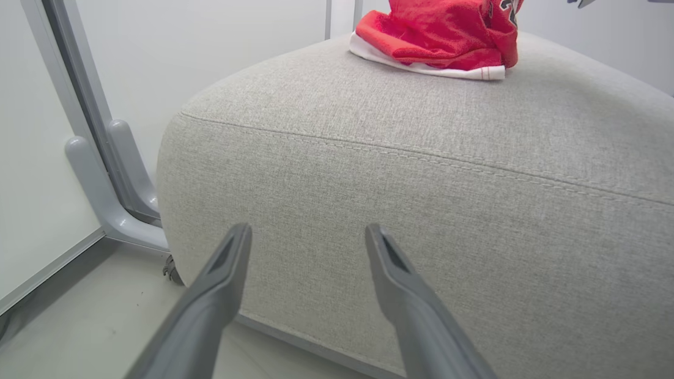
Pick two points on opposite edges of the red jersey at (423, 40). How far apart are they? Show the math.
Real span ≈ 17.0 cm
Edges: (349, 40), (517, 40)
Apparent span = 517 − 349 = 168 px
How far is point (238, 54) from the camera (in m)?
0.80
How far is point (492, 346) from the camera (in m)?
0.23
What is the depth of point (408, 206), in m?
0.21
